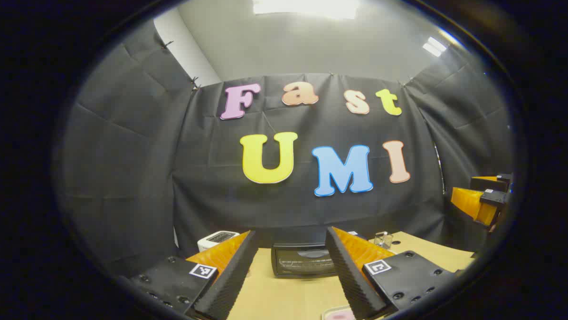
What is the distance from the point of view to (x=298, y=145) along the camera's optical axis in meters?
0.91

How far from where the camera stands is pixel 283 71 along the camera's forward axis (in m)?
2.22

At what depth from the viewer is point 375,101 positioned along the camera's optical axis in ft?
3.27

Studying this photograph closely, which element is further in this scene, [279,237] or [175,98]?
[175,98]

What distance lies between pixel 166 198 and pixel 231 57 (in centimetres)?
259.3

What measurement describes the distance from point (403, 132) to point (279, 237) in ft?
3.98

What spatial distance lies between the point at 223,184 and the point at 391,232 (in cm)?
112.8

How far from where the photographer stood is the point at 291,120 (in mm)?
983

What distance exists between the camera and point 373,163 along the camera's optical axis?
0.84m

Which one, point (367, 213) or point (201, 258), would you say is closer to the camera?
point (201, 258)

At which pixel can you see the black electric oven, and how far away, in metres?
(305, 260), 0.439 metres

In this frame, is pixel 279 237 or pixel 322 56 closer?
pixel 279 237

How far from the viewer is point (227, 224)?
809 millimetres

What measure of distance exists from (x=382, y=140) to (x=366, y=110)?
289 millimetres

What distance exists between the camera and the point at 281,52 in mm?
1870

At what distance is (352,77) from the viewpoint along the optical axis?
1108 millimetres

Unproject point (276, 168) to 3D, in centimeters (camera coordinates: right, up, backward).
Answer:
(-4.2, -5.2, -86.7)

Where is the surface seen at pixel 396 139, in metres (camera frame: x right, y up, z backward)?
(0.817, 0.178, -0.873)
